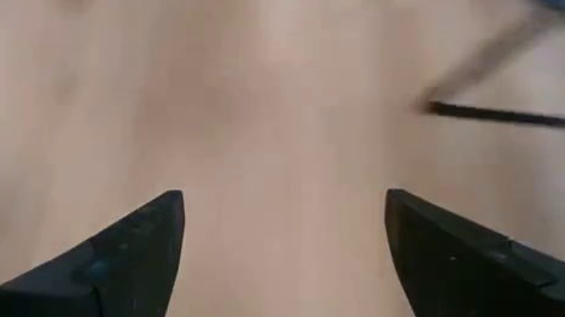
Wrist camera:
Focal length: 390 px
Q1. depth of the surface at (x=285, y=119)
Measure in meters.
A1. I'd say 0.303 m.

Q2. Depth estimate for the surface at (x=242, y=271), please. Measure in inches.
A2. That's 10.2 in.

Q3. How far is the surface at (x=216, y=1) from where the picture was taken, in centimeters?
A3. It's 32.5 cm away.

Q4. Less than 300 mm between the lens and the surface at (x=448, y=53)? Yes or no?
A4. No

